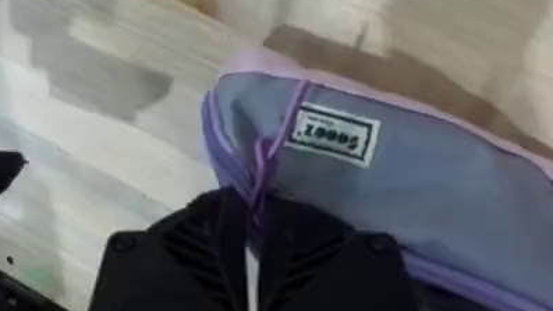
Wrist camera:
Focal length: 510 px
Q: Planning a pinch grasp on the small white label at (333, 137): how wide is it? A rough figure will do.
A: 2 cm.
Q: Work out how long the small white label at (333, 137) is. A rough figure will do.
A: 4 cm.
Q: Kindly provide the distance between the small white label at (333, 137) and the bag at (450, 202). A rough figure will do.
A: 6 cm.
